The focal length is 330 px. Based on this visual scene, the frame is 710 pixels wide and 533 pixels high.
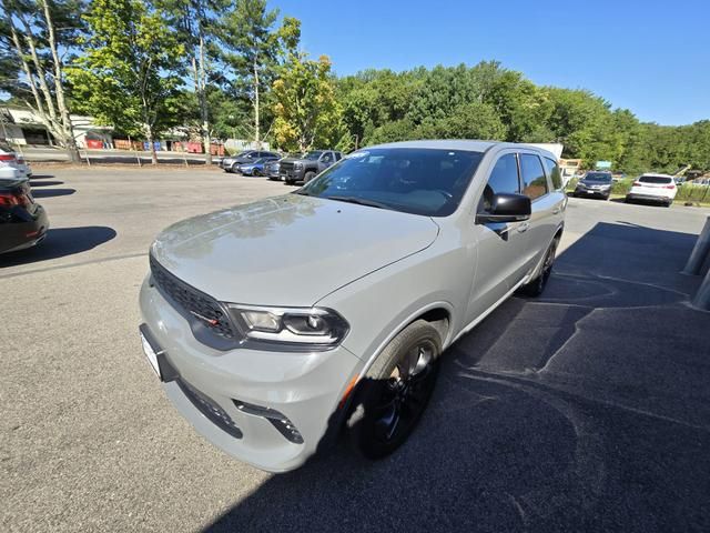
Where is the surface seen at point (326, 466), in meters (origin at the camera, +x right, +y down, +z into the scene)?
(-0.16, 1.13, 1.85)

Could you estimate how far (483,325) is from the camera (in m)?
3.49

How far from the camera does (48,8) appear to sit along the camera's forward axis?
1675cm

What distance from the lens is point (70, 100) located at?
20.2m

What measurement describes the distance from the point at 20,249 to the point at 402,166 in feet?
16.5

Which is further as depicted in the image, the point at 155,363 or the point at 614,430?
the point at 614,430

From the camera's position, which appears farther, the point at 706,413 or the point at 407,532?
the point at 706,413

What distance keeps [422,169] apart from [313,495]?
2370 millimetres

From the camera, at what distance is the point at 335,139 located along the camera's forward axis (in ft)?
136

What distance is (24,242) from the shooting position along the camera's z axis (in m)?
4.24

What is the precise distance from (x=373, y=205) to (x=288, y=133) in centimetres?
2799

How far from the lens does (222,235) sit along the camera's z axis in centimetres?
192

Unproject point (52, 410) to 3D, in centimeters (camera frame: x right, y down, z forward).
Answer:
(-197, 93, 213)

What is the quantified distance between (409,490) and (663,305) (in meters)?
4.76

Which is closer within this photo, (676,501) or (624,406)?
(676,501)

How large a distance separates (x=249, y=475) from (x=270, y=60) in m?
32.5

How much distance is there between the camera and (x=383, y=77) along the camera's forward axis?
210ft

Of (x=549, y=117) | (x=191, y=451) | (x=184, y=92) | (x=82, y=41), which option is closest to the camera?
(x=191, y=451)

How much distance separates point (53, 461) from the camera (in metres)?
1.80

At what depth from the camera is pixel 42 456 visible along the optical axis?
1817mm

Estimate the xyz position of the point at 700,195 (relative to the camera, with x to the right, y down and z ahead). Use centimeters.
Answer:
(2292, -467, 2170)

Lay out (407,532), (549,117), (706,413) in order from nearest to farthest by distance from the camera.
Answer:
(407,532), (706,413), (549,117)

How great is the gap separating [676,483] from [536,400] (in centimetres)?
80
